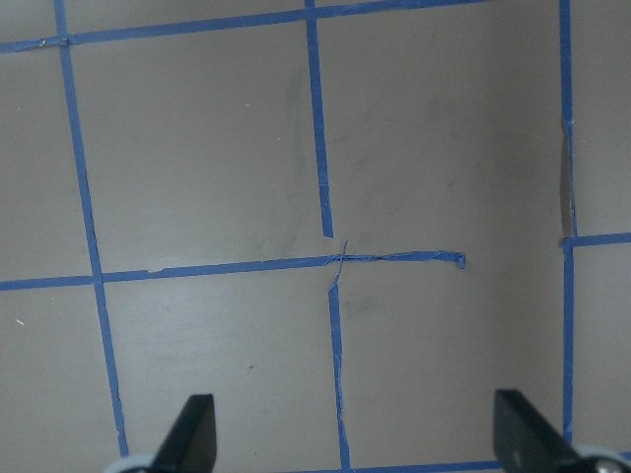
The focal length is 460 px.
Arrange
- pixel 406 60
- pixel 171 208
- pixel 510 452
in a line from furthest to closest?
pixel 171 208 → pixel 406 60 → pixel 510 452

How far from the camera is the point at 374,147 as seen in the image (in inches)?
17.59

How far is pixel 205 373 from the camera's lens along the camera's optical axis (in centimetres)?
49.1

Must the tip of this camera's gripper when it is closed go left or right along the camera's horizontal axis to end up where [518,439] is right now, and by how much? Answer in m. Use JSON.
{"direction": "right", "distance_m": 0.044}

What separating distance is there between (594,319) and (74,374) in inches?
21.67

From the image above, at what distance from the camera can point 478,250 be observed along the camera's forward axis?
1.504 ft

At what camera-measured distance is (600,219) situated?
0.45 metres

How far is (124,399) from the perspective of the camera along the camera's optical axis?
1.638ft

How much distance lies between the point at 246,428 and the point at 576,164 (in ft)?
1.42

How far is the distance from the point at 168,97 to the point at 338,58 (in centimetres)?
17.0

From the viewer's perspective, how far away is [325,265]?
0.47 meters

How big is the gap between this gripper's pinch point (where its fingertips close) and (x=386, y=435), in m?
0.37

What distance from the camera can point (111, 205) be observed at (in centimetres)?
46.6

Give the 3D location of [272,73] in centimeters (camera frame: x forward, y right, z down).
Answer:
(44.0, -4.2, -15.8)

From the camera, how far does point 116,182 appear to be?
463 millimetres

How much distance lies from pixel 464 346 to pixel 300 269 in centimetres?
18.8

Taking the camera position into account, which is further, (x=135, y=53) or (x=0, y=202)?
(x=0, y=202)

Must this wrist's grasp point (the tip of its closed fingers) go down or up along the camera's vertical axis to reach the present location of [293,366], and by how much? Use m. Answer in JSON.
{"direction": "down", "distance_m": 0.078}

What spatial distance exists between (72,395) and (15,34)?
1.237 ft

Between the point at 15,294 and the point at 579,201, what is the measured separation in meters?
0.59

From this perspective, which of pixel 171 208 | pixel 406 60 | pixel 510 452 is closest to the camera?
pixel 510 452

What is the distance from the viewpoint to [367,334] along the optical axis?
0.48 meters

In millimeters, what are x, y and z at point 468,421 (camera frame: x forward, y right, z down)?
(487, 162, 195)

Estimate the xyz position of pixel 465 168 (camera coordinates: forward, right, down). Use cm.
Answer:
(44.6, 14.5, -6.8)

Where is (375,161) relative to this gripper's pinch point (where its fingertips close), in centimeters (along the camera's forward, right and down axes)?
(28.8, 4.5, -13.3)

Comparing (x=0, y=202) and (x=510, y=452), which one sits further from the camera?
(x=0, y=202)
